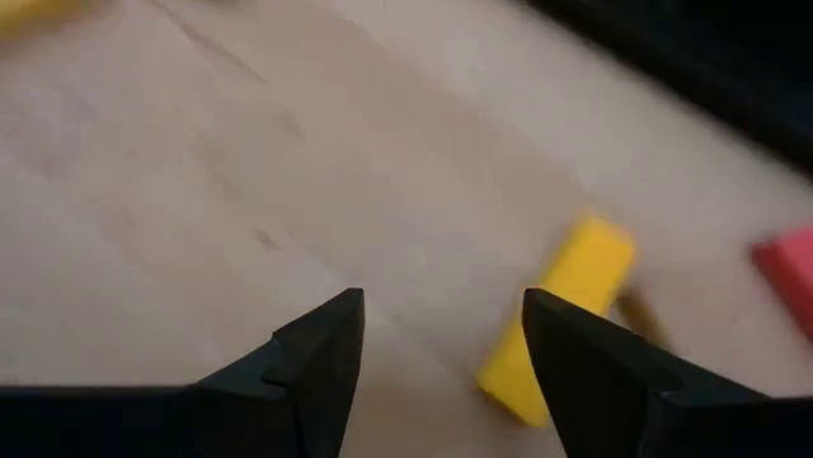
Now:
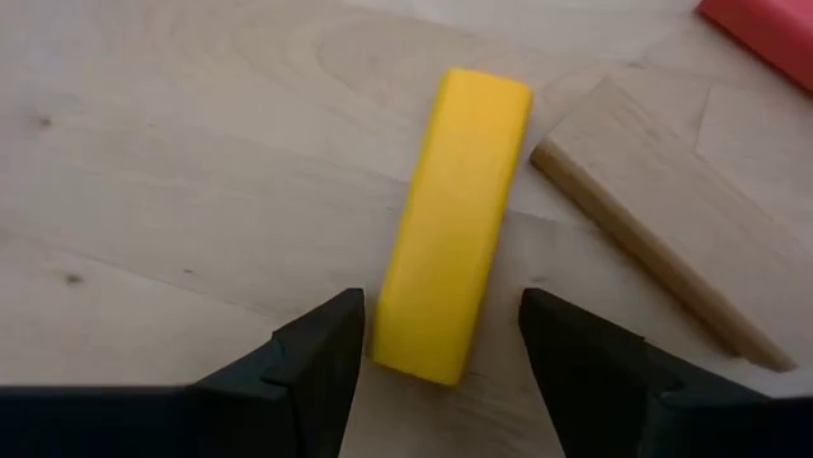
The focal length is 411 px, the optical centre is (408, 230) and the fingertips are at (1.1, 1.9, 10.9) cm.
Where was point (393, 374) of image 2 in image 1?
[484, 404]
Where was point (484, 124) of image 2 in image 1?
[606, 263]
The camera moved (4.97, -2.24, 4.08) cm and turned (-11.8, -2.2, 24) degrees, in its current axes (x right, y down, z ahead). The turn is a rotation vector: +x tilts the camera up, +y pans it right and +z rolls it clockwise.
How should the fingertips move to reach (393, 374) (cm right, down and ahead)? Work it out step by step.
Same point in image 1: (484, 404)
Lens distortion: small
Without the rotation = (484, 404) rotated by (11.8, 2.2, -24) degrees = (540, 268)
Disparity in x = 540 − 393 = 147 px
Pixels from centre = 540 − 408 = 132 px
Depth = (focal length × move right − pixels from centre × move ahead) ÷ disparity = (411 × 4.97 − 132 × 4.08) ÷ 147 = (2042.67 − 538.56) ÷ 147 = 1504.11 ÷ 147 = 10.2 cm
Right of the camera = (x − centre x) × depth ÷ focal length = (393 − 408) × 10.2 ÷ 411 = -0.4 cm
Down from the camera = (y − centre y) × depth ÷ focal length = (374 − 230) × 10.2 ÷ 411 = 3.6 cm
From the fingertips = (right, down, depth) − fingertips = (-0.4, 3.6, 10.2) − (1.1, 1.9, 10.9) = (-1.5, 1.7, -0.7) cm
Between the fingers? maybe
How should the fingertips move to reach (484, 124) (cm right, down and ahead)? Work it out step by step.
Same point in image 1: (606, 263)
Lens distortion: small
Without the rotation = (606, 263) rotated by (11.8, 2.2, -24) degrees = (609, 89)
Disparity in x = 609 − 484 = 125 px
Pixels from centre = 609 − 408 = 201 px
Depth = (focal length × move right − pixels from centre × move ahead) ÷ disparity = (411 × 4.97 − 201 × 4.08) ÷ 125 = (2042.67 − 820.08) ÷ 125 = 1222.59 ÷ 125 = 9.8 cm
Right of the camera = (x − centre x) × depth ÷ focal length = (484 − 408) × 9.8 ÷ 411 = 1.8 cm
Down from the camera = (y − centre y) × depth ÷ focal length = (124 − 230) × 9.8 ÷ 411 = -2.5 cm
From the fingertips = (right, down, depth) − fingertips = (1.8, -2.5, 9.8) − (1.1, 1.9, 10.9) = (0.7, -4.4, -1.1) cm
Between the fingers? no
